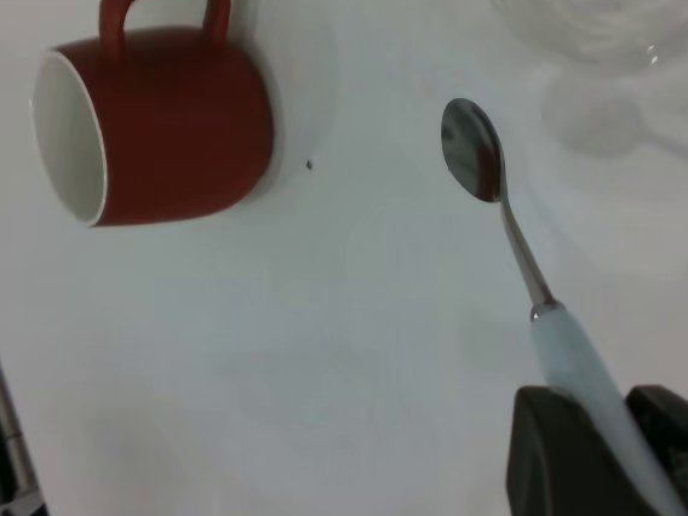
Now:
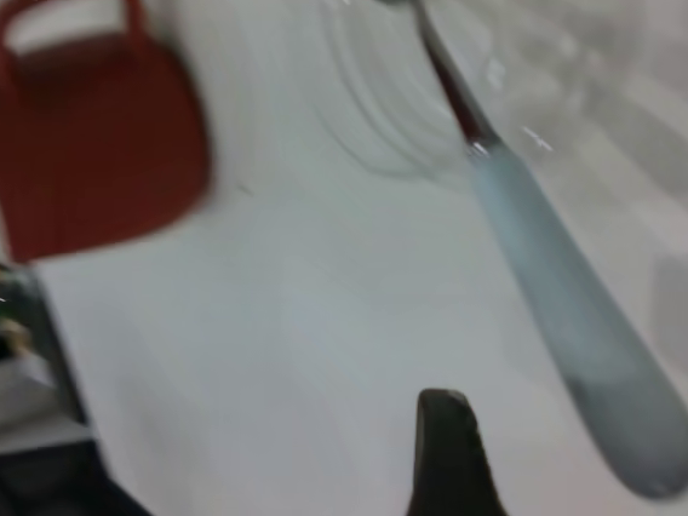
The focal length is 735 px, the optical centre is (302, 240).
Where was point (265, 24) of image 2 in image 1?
[357, 12]
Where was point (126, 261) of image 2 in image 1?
[130, 279]
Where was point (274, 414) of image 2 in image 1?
[310, 389]
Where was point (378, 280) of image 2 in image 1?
[457, 217]
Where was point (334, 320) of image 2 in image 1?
[401, 269]
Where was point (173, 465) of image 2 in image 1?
[155, 496]
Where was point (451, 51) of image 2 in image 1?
[555, 2]
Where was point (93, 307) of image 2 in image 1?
[67, 344]
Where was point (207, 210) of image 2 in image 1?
[255, 198]
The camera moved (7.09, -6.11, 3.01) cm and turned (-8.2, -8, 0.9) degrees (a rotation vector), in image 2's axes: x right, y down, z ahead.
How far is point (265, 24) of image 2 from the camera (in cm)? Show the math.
Match in image 1: (357, 12)
Lens distortion: small
Corrected for the turn = (357, 12) rotated by (8.2, 8, -0.9) degrees = (464, -118)
Shift in x = 464 - 265 = 199 px
Pixels from centre = 464 - 302 = 162 px
Depth = (focal length * move right - pixels from centre * move ahead) / shift = (735 * 7.09 - 162 * 3.01) / 199 = (5211.15 - 487.62) / 199 = 4723.53 / 199 = 23.7 cm
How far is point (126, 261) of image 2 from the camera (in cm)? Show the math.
Match in image 1: (130, 279)
Lens distortion: small
Corrected for the turn = (130, 279) rotated by (8.2, 8, -0.9) degrees = (235, 176)
Shift in x = 235 - 126 = 109 px
Pixels from centre = 235 - 302 = -67 px
Depth = (focal length * move right - pixels from centre * move ahead) / shift = (735 * 7.09 - (-67) * 3.01) / 109 = (5211.15 - (-201.67)) / 109 = 5412.82 / 109 = 49.7 cm
